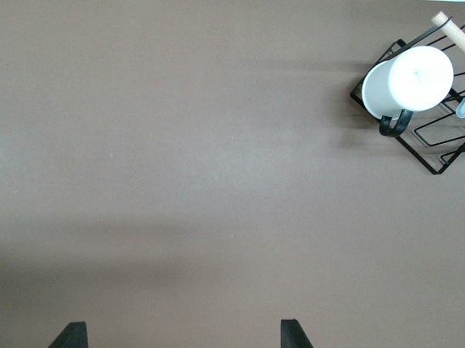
the white cup aperture needed (inches): 3.3
